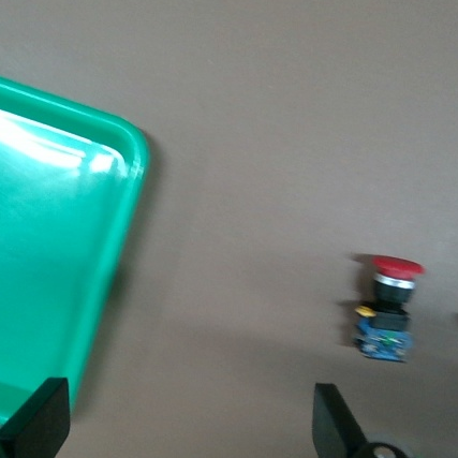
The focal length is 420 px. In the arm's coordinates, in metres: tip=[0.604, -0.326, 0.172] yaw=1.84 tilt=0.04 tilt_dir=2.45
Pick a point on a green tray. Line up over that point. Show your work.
Green tray: pixel (5, 182)
Going straight down, the gripper lands at: (198, 311)
Offset right in the picture ~ -0.148 m
Offset up in the picture ~ 0.106 m
Picture right, in the arm's axes = (cos(yaw), sin(yaw)) = (cos(1.84), sin(1.84)) = (-0.266, 0.964)
Picture up, in the arm's axes = (-sin(yaw), cos(yaw)) = (-0.964, -0.266)
Move = offset right * picture right + offset up * picture up = -0.148 * (-0.266, 0.964) + 0.106 * (-0.964, -0.266) = (-0.063, -0.171) m
Target = tip + move = (0.604, -0.326) + (-0.063, -0.171) = (0.541, -0.497) m
Distance to move = sqrt((-0.063)**2 + (-0.171)**2) = 0.182 m
Lined up already (within 0.02 m)? 0.182 >= 0.02, so no
